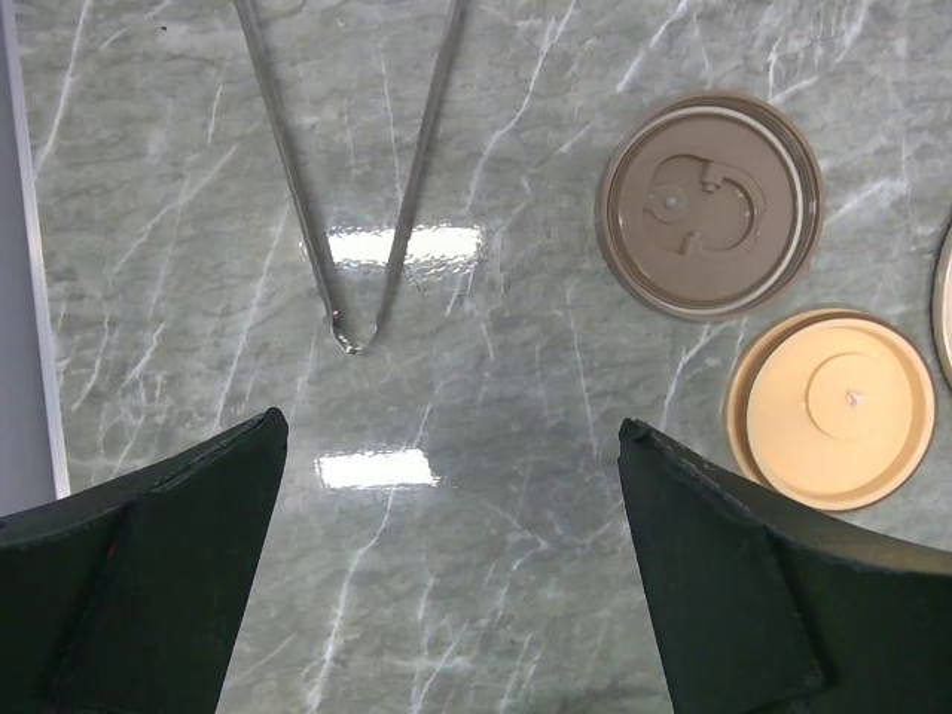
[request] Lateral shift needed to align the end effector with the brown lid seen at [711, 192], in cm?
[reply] Approximately 13.1 cm right.
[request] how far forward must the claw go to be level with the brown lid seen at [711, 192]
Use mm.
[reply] Looks like 188 mm.
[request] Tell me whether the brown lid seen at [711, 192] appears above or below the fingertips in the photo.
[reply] The brown lid seen at [711, 192] appears above the fingertips in the photo.
